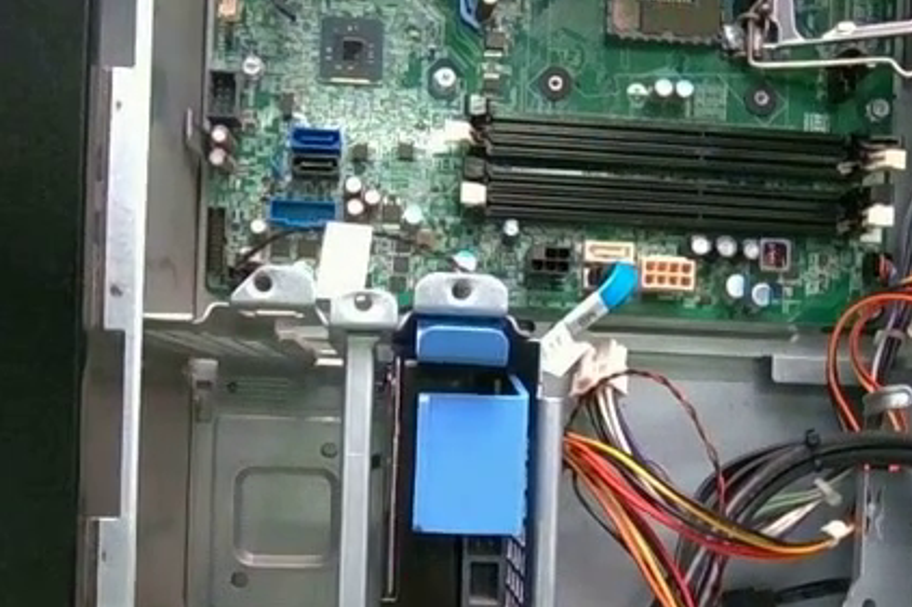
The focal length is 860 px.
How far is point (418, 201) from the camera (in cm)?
29.5
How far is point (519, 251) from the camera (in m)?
0.297
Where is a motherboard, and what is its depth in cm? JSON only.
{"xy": [498, 78], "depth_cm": 29.6}
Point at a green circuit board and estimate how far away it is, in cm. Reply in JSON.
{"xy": [273, 46], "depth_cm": 29.0}
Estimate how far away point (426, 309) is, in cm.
15.6
